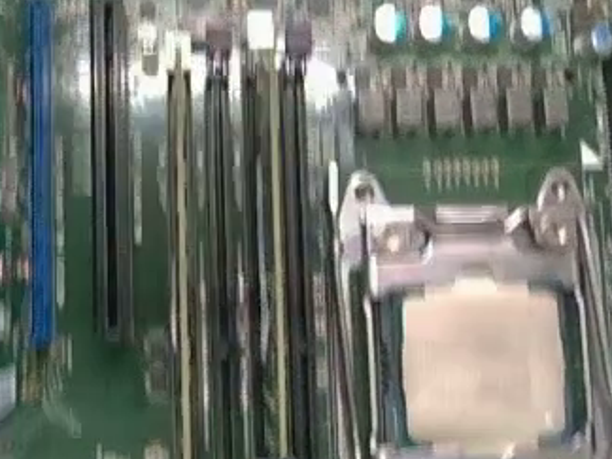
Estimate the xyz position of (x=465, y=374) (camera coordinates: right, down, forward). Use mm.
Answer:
(41, 38, 200)

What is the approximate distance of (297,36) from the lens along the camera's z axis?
18.9 centimetres

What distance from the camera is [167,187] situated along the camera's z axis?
19.8 centimetres

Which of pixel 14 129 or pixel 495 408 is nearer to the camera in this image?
pixel 14 129

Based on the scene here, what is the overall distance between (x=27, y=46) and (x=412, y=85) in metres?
0.103

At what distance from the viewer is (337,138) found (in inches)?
8.12

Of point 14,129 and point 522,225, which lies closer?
point 14,129

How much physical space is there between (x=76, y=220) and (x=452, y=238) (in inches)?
3.95

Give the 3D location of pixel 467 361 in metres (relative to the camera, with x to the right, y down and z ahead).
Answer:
(0.042, 0.035, 0.201)

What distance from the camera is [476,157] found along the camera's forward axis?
0.212 meters

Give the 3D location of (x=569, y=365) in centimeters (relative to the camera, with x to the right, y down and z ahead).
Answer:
(7.1, 3.7, 20.9)

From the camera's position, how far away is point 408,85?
0.686ft

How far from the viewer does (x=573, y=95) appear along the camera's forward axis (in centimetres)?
21.8

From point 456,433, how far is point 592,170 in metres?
0.083

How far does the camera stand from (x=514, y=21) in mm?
214

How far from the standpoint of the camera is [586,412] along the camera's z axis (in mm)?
206

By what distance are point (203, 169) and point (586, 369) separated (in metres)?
0.116

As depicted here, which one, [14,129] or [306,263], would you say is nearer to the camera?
[14,129]

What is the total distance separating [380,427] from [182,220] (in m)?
0.075

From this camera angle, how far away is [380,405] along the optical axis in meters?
0.199

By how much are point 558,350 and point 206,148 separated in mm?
108
